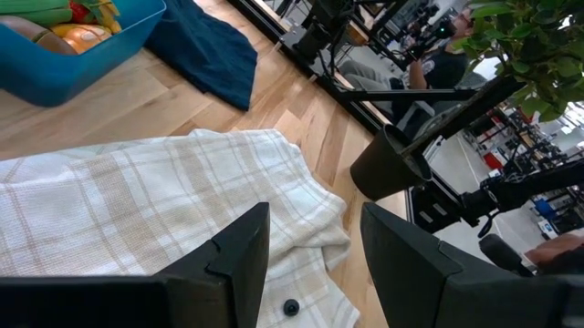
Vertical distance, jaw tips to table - 18.1 cm
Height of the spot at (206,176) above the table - 2.5 cm
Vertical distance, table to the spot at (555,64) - 31.1 cm
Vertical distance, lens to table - 24.6 cm
